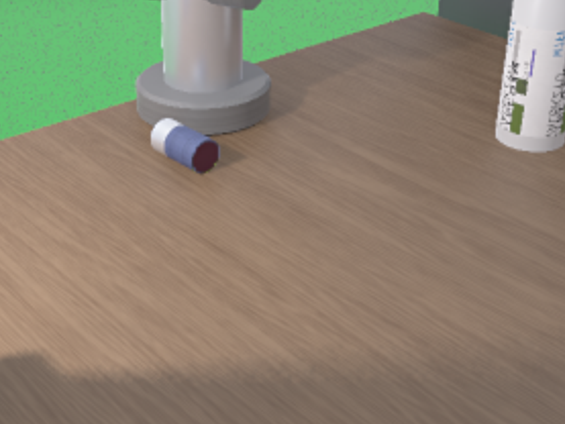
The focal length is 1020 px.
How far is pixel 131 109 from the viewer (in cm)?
103.9

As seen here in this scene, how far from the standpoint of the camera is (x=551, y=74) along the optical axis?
0.930 meters

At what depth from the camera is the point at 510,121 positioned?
37.99 inches

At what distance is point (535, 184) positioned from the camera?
911 mm

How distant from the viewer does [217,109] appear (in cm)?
96.9

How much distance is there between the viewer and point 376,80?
1.115 m
